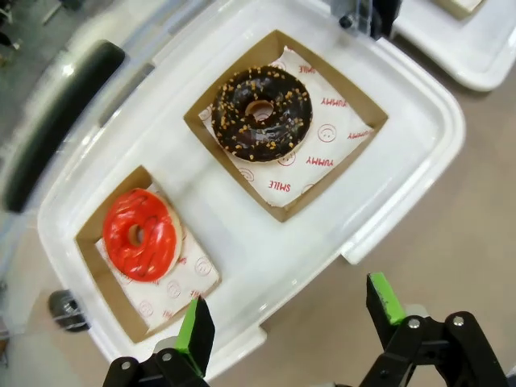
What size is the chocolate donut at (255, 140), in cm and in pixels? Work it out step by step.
True size ≈ 8.8 cm
Edges: (212, 114), (311, 114)
Size in pixels = 311 − 212 = 99 px
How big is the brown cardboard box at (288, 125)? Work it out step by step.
True size ≈ 14.3 cm
Edges: (230, 67), (339, 175)
Size in pixels = √((339 − 230)² + (175 − 67)²) = 153 px
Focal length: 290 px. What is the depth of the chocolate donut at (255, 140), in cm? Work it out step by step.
Distance = focal length × true size ÷ size in pixels = 290 × 8.8 ÷ 99 = 25.8 cm
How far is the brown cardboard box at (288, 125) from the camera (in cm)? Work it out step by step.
Distance = focal length × true size ÷ size in pixels = 290 × 14.3 ÷ 153 = 27.1 cm
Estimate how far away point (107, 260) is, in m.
0.296
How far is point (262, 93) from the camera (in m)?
0.251
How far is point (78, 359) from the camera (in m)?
0.314
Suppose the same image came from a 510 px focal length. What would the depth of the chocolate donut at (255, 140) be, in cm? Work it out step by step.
Distance = focal length × true size ÷ size in pixels = 510 × 8.8 ÷ 99 = 45.3 cm
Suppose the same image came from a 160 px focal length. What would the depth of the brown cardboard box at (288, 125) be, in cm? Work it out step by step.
Distance = focal length × true size ÷ size in pixels = 160 × 14.3 ÷ 153 = 15.0 cm
